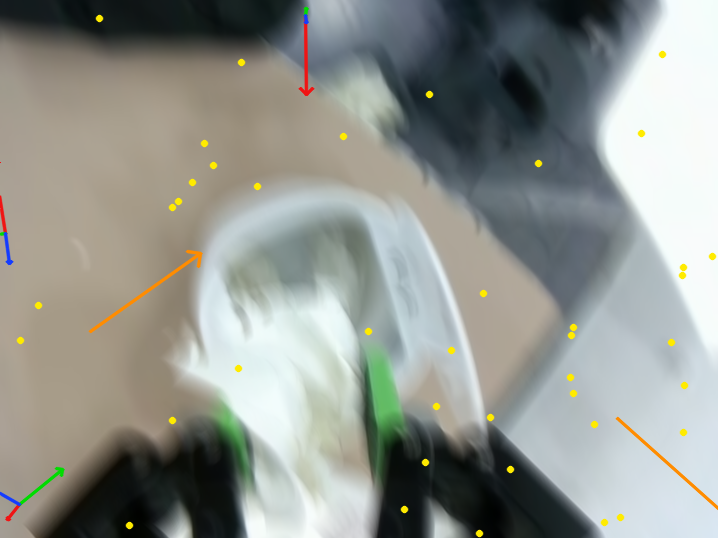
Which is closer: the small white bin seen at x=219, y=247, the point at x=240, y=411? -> point at x=240, y=411
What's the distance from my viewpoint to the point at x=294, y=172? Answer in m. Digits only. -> 0.358
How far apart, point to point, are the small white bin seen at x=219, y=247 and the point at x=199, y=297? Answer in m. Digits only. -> 0.028
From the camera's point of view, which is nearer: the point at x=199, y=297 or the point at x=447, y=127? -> point at x=199, y=297
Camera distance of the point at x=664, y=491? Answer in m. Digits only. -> 0.995
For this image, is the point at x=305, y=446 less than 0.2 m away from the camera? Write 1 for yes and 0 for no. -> 1
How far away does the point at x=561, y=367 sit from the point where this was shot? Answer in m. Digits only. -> 1.567
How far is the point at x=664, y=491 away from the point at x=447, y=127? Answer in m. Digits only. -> 1.290
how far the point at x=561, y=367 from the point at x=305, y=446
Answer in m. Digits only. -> 1.667
